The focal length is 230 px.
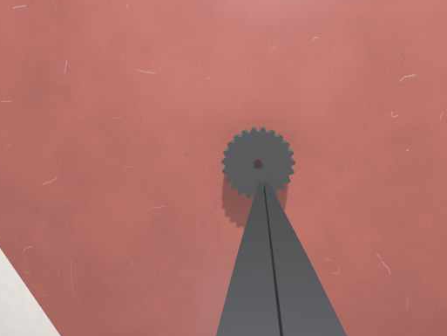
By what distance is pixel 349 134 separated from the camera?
18.2 cm

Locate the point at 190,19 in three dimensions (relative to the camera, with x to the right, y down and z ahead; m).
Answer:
(-0.025, -0.112, 0.183)

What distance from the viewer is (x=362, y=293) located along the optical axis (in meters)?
0.21

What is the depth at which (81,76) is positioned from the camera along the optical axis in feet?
0.67

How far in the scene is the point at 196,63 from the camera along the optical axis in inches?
7.43

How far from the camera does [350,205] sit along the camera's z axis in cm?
19.2

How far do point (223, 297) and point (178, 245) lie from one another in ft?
0.22

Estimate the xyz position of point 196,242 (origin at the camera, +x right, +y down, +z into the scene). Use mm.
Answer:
(-25, 70, 220)

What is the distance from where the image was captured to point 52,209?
0.770 ft

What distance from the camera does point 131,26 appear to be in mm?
191

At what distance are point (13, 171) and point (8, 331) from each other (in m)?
1.93

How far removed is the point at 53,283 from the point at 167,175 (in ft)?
0.58

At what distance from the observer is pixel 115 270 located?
0.783 ft

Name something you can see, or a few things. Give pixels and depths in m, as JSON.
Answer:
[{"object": "gear", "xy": [258, 150], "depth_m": 0.172}]
